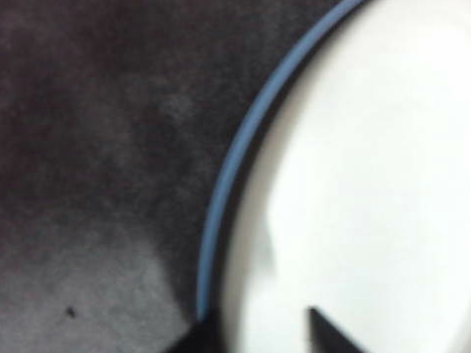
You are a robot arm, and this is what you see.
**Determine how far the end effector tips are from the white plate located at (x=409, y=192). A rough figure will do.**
88 millimetres

